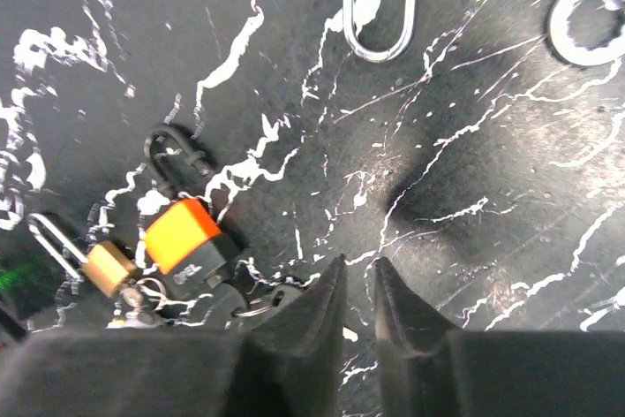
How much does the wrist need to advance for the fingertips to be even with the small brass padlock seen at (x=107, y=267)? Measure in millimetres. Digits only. 49
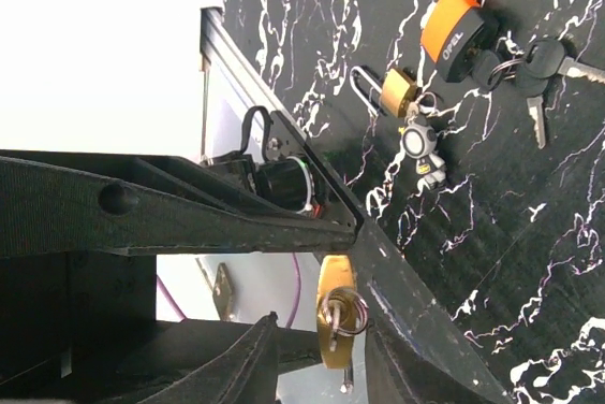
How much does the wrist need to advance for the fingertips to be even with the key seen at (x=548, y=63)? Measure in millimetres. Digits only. 174
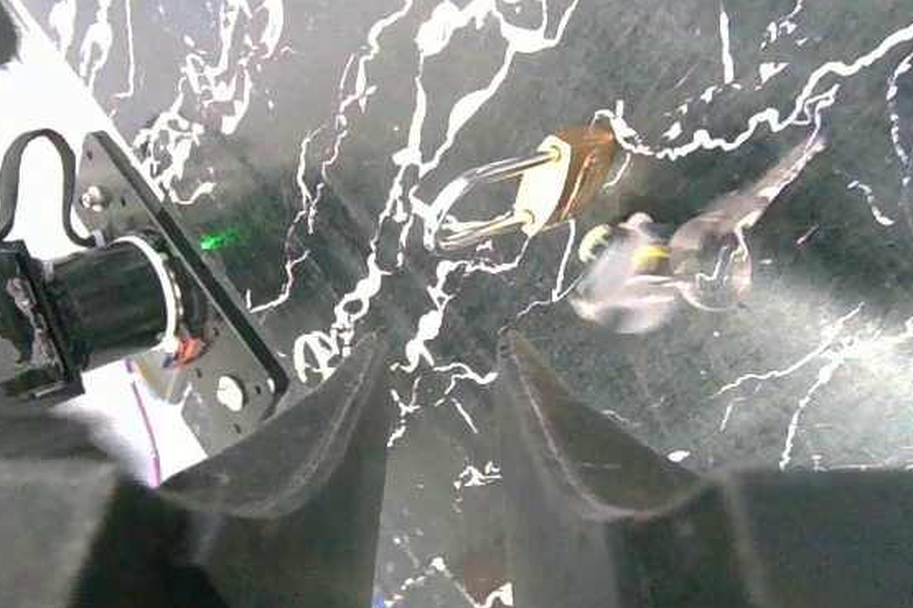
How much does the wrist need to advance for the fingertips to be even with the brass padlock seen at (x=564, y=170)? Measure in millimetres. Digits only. 61
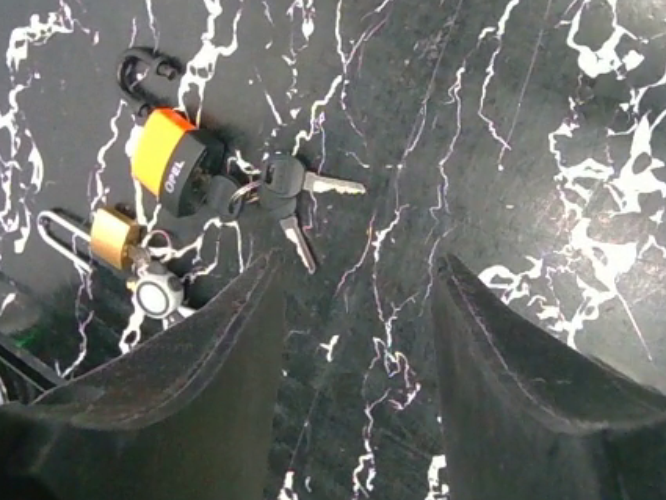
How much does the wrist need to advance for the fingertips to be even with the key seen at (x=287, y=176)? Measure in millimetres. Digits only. 140
